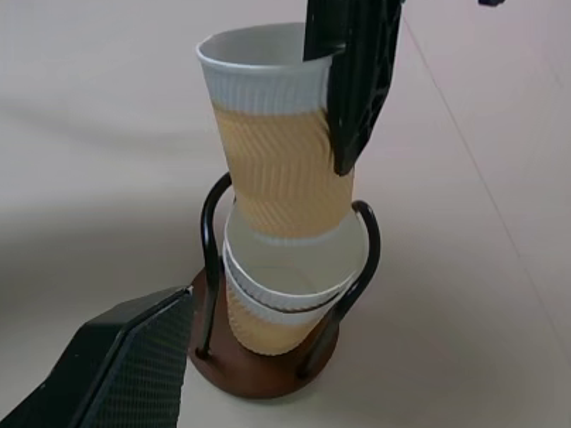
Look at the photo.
I need the length of the tan paper cup at <269, 93>.
Options: 5 cm | 20 cm | 10 cm
10 cm
Would you mind estimating how wide the tan paper cup at <269, 93> is?
Options: 5 cm | 3 cm
5 cm
In this picture, how far from the camera is the holder?
Options: 35 cm | 20 cm
35 cm
